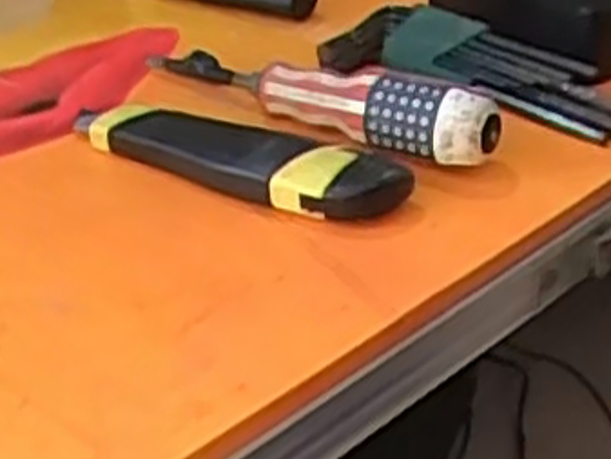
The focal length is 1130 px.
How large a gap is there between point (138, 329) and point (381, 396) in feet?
0.28

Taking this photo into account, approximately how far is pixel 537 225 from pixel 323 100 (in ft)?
0.35

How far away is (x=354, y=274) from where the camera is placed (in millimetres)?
401

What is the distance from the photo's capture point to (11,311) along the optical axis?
0.39m

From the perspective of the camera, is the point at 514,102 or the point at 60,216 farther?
the point at 514,102

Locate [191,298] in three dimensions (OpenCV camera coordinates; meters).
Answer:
(-0.040, 0.024, 0.393)

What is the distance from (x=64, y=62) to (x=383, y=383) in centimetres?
26.2

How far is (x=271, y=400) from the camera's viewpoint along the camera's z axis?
34.7 cm

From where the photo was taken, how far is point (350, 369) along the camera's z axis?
36.4 centimetres

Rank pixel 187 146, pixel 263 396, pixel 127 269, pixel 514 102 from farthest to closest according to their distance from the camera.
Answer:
1. pixel 514 102
2. pixel 187 146
3. pixel 127 269
4. pixel 263 396

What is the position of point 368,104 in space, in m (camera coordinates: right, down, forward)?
(0.026, -0.051, 0.458)

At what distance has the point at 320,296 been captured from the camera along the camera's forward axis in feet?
1.27

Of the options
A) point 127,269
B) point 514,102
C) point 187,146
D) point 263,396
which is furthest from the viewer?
point 514,102

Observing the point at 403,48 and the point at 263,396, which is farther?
the point at 403,48

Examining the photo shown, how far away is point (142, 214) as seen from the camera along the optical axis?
1.441 ft

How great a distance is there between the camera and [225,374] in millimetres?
359

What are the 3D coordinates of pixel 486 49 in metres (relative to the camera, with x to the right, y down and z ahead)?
(0.085, -0.084, 0.527)

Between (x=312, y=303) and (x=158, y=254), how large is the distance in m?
0.07

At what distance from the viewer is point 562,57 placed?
0.51 meters

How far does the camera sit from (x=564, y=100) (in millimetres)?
499

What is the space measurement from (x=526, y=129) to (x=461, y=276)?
109 mm

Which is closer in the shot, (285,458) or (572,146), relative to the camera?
(285,458)

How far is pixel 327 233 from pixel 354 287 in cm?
3.5
